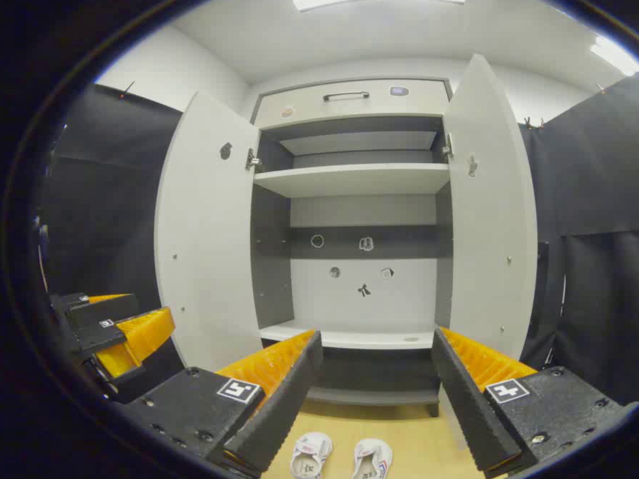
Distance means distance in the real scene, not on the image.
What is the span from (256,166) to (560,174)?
4.307 feet

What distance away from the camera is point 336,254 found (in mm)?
764

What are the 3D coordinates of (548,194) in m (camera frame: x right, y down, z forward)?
(1.090, -0.270, 0.676)

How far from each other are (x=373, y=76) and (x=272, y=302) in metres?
0.776

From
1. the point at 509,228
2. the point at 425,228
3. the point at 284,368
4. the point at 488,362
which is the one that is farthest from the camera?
the point at 425,228

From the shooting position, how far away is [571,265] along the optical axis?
57.3 centimetres

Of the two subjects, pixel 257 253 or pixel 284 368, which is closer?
pixel 284 368

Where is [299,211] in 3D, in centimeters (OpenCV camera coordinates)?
(-7.3, -11.1, 80.8)

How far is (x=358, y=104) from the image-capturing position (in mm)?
464

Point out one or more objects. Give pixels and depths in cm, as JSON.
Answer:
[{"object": "open-doored shoe cabinet", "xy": [357, 181], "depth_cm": 58.3}]

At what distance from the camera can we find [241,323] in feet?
1.577

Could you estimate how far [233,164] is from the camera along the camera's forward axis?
1.556 ft

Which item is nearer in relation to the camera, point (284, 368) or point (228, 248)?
point (284, 368)

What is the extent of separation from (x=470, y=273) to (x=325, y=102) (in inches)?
21.78

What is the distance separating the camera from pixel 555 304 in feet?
2.083

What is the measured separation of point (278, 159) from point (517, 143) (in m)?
0.639

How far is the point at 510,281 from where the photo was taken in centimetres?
19.4

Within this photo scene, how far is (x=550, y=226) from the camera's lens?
0.674 m
